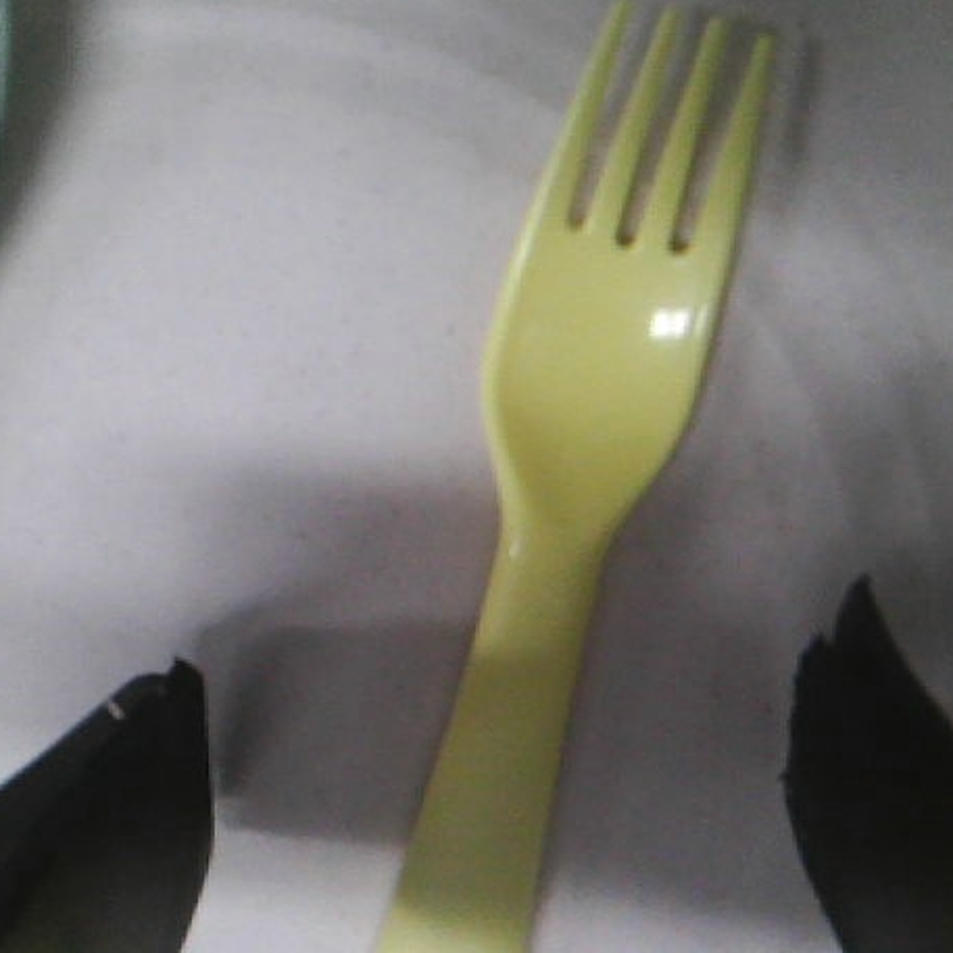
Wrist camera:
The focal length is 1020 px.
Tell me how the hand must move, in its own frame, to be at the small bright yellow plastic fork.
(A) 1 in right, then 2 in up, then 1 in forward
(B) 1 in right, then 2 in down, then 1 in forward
A
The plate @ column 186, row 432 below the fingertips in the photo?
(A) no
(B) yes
A
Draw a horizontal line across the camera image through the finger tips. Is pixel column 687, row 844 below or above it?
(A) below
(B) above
A
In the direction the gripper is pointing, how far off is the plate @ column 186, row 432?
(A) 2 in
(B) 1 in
B
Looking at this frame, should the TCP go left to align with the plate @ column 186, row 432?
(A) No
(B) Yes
B
